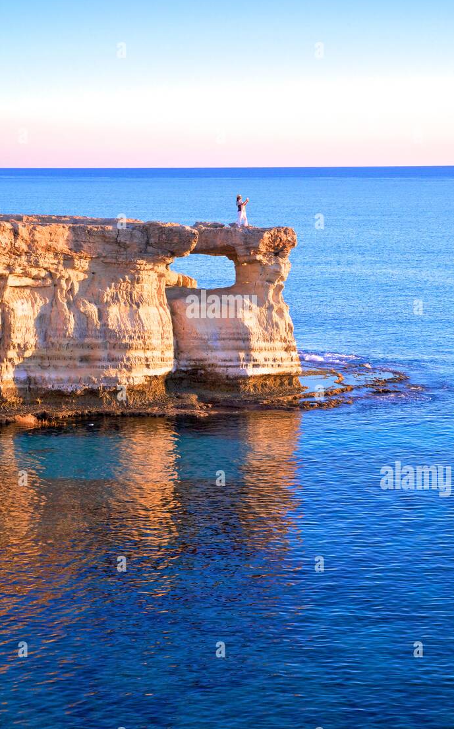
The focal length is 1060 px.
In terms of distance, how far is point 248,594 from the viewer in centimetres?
3347

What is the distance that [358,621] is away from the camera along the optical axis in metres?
31.6

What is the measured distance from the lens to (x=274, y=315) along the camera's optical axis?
56154 mm

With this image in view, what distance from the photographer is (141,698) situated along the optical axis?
27.4 meters

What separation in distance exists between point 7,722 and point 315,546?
46.4 ft

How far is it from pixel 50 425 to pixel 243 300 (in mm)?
12241

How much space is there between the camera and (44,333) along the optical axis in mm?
52243

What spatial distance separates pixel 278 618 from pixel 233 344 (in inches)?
1004

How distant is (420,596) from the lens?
33.3 m

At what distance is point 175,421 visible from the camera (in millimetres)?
52761

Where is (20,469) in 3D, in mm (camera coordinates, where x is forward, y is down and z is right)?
(44796, 4435, -8735)

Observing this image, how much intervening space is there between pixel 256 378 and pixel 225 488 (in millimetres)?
14626

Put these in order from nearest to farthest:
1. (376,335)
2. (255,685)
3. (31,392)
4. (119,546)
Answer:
(255,685) < (119,546) < (31,392) < (376,335)

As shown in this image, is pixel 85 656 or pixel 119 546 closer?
pixel 85 656

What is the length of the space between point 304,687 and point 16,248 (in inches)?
1142

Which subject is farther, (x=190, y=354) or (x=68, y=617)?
(x=190, y=354)

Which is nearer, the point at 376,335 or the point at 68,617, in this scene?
the point at 68,617

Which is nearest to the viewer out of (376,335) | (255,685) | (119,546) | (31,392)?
(255,685)

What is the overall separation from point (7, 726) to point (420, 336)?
186 feet

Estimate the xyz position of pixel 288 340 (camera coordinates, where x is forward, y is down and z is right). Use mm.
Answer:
(56691, -1310, 3325)

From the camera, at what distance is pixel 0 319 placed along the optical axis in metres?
51.2

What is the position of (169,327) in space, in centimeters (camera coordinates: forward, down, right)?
(5474, -192, -297)

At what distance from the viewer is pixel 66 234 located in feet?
169
